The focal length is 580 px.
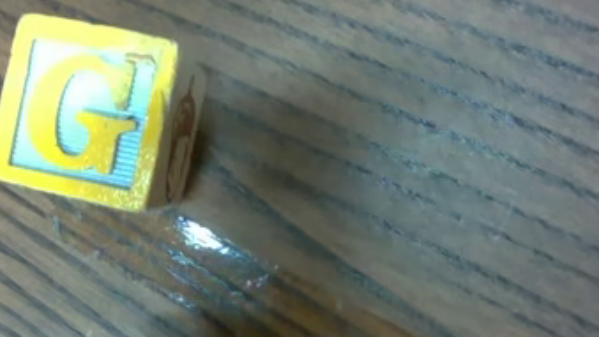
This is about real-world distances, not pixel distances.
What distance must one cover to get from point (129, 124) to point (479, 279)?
7.8 cm

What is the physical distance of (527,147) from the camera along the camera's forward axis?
125 millimetres

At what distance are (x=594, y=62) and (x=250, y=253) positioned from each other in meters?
0.080

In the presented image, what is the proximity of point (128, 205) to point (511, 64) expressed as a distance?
0.273 ft

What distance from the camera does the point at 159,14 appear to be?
125mm

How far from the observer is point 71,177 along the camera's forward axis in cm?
9.3

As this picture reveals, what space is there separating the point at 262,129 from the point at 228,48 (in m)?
0.019

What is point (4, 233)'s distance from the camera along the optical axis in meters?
0.122

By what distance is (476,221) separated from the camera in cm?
12.4

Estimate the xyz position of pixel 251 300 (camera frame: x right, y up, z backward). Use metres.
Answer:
(-0.011, -0.029, -0.122)

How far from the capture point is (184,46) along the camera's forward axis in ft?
0.409

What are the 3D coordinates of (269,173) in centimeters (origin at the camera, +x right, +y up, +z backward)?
(-0.7, -0.1, -12.4)

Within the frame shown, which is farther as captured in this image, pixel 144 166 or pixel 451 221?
pixel 451 221

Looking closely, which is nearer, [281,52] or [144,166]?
[144,166]

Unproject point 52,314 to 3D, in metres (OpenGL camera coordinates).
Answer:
(-0.056, -0.033, -0.122)

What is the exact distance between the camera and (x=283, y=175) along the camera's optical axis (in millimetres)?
124

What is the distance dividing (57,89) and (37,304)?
2.20 inches

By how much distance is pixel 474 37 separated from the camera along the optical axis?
126mm

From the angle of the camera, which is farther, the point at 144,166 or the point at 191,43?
the point at 191,43

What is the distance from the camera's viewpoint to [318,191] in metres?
0.124
